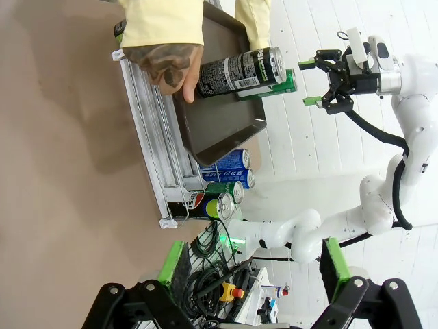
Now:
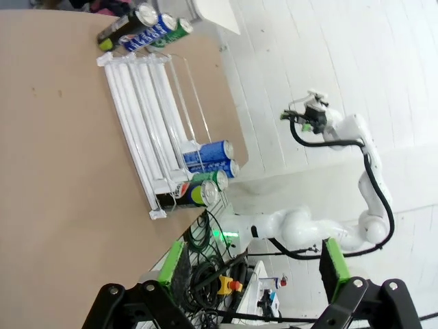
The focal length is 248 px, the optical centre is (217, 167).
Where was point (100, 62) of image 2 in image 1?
[116, 56]
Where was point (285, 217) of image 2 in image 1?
[294, 228]
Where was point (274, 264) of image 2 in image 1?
[275, 269]
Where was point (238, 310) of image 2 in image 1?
[238, 317]
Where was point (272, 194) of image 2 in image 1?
[279, 199]
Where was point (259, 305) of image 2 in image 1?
[258, 313]
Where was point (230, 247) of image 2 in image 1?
[236, 253]
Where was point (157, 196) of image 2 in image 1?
[168, 204]
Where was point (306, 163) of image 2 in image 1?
[317, 170]
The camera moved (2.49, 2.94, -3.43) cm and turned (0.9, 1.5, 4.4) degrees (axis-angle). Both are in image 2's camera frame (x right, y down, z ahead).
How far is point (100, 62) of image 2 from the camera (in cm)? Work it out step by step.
Same point in image 1: (116, 56)
Lens distortion: too large to triangulate
Depth by eye ≈ 45.4 cm
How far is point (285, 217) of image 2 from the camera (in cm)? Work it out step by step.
Same point in image 1: (294, 228)
Lens distortion: small
Corrected for the turn = (294, 228) rotated by (-0.9, -1.5, -4.4) degrees = (292, 226)
Shift in y = 226 − 217 = 9 px, too small to triangulate
Depth by eye ≈ 97.5 cm
